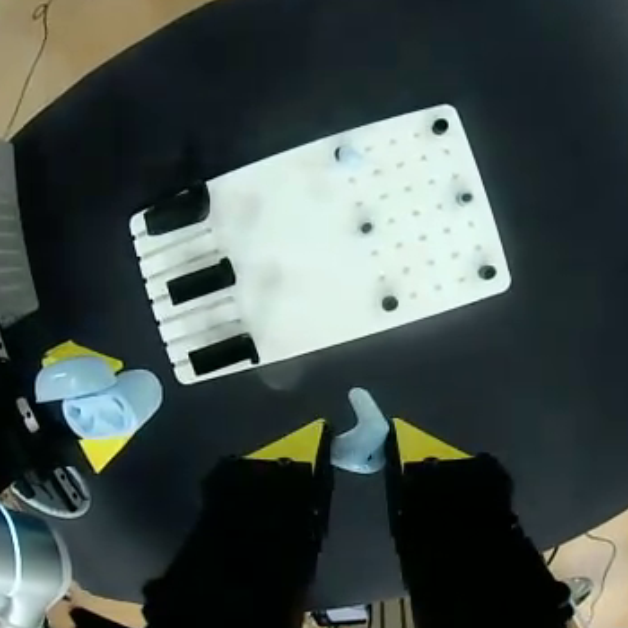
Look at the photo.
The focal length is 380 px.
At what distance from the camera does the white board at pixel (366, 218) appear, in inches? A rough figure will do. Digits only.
11
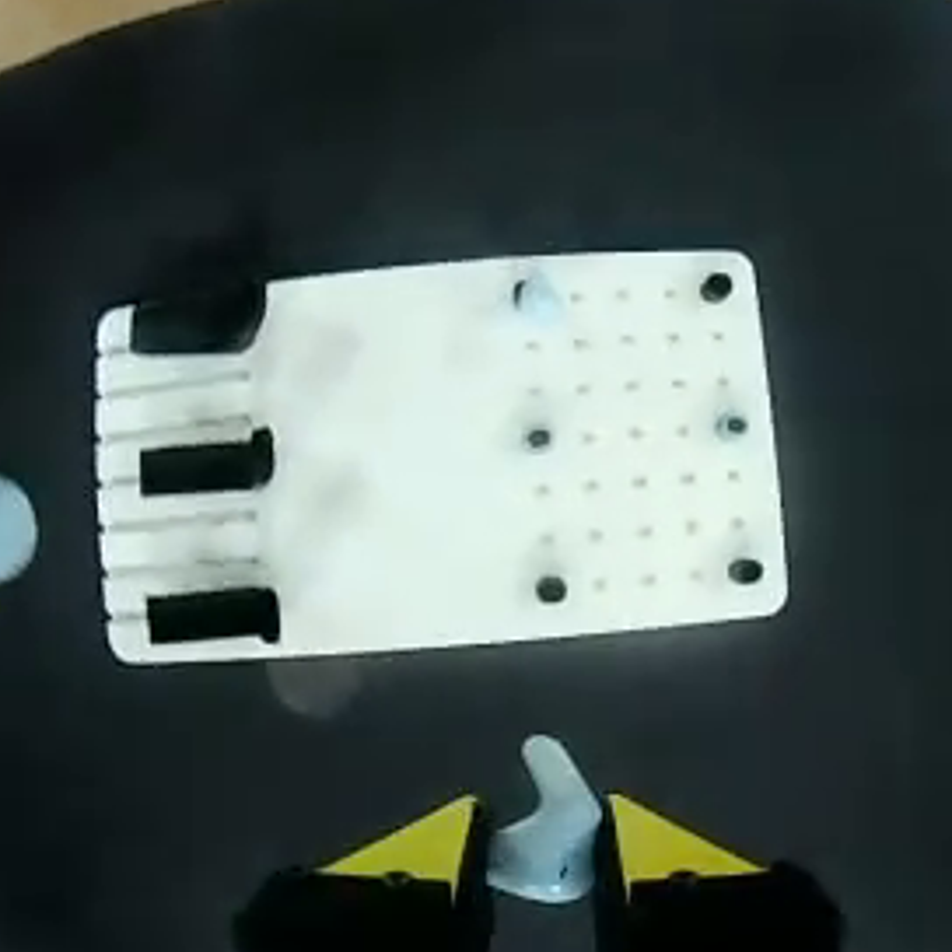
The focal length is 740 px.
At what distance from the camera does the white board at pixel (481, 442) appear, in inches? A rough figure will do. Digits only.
12
